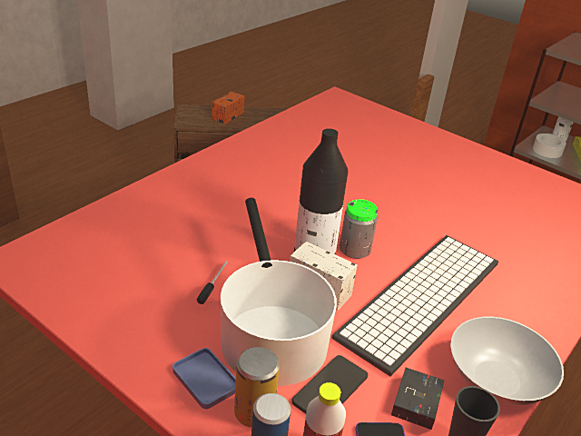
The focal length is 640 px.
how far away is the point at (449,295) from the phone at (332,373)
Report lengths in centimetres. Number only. 32.5
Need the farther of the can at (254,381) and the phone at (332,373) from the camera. phone
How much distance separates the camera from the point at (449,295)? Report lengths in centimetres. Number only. 129.8
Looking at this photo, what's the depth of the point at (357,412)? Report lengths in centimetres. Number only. 106.7
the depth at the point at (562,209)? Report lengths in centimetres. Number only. 162.2
